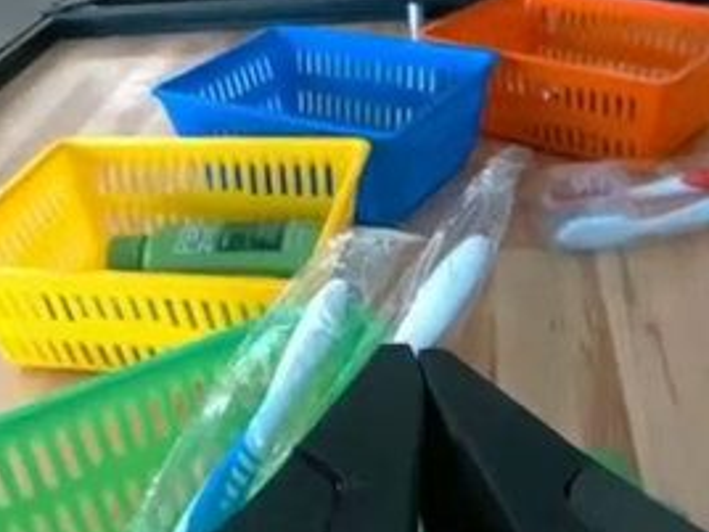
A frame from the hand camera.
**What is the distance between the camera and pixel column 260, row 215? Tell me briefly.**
Somewhere near 39.0 cm.

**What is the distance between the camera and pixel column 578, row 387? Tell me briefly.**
Somewhere near 30.9 cm.

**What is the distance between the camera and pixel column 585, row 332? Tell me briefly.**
Somewhere near 33.4 cm.

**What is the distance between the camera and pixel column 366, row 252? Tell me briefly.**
Somewhere near 26.2 cm.

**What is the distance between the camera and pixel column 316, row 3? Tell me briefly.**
Somewhere near 69.7 cm.

